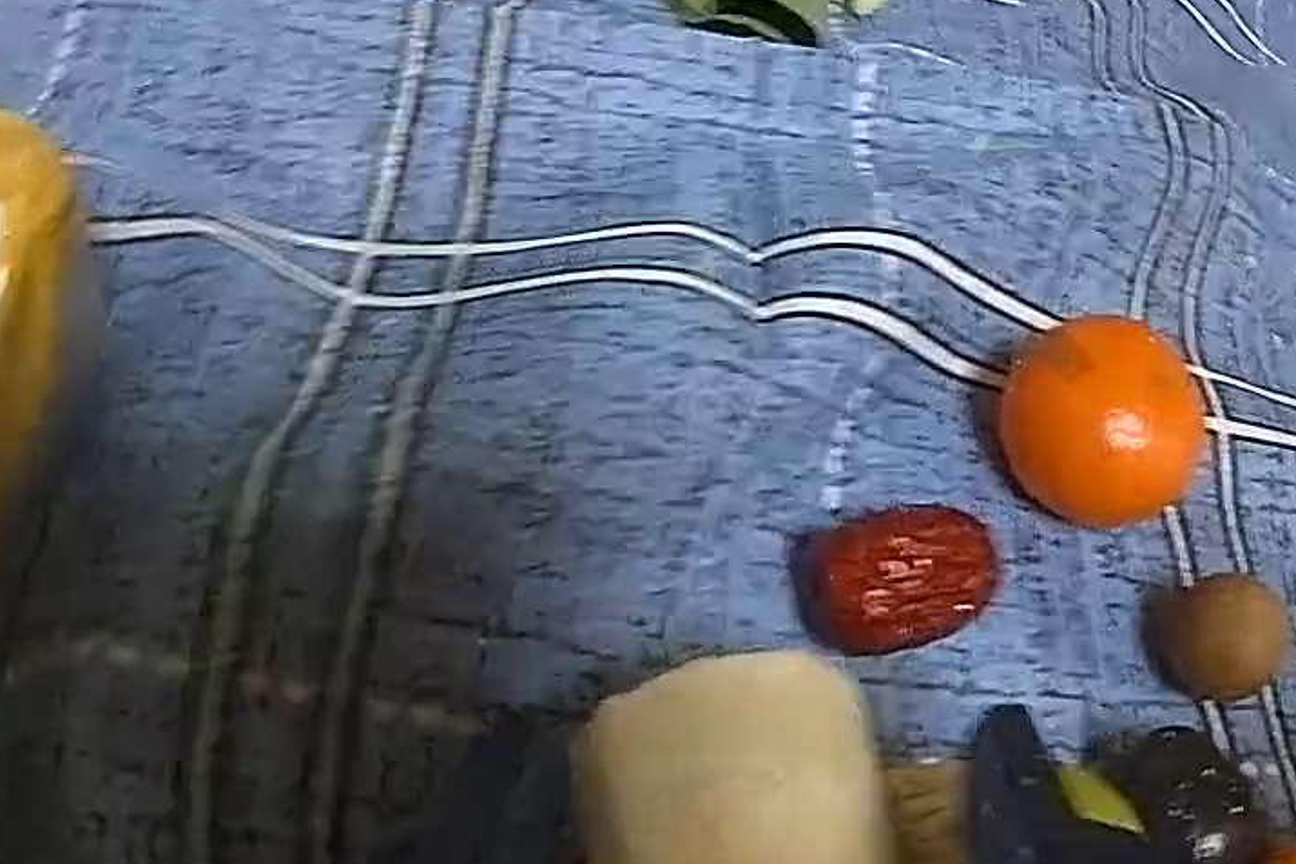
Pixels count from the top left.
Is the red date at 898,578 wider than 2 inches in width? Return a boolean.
False
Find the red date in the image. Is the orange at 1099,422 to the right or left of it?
Right.
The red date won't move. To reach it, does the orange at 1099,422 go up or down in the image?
Down.
